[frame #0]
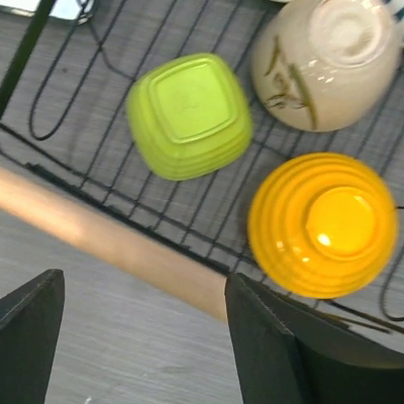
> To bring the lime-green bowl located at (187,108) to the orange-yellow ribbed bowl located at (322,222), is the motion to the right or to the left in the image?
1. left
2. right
2. right
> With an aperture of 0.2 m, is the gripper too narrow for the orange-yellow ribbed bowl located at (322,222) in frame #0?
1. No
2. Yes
1. No
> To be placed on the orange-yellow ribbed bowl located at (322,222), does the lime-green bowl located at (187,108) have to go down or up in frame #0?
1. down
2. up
1. down
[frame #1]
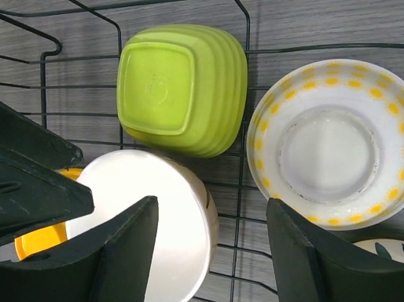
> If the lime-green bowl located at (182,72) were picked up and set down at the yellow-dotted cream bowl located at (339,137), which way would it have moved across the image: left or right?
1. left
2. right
2. right
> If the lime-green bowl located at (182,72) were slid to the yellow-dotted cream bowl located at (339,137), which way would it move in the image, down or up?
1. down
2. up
1. down
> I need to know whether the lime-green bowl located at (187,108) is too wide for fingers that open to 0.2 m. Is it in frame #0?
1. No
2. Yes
1. No
